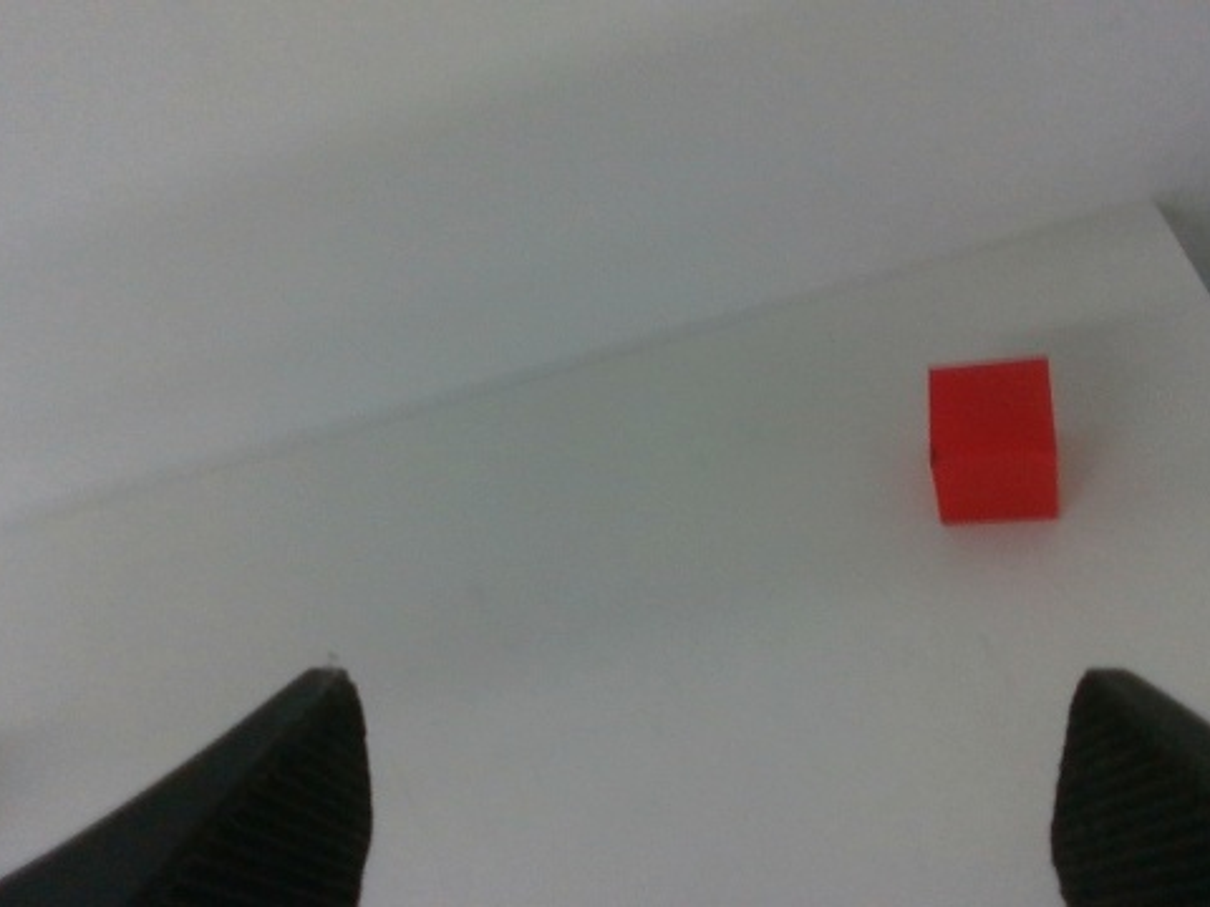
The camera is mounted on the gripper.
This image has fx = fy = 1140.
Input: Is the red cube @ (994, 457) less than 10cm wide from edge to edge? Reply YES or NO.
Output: YES
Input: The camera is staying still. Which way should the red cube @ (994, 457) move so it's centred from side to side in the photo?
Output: left
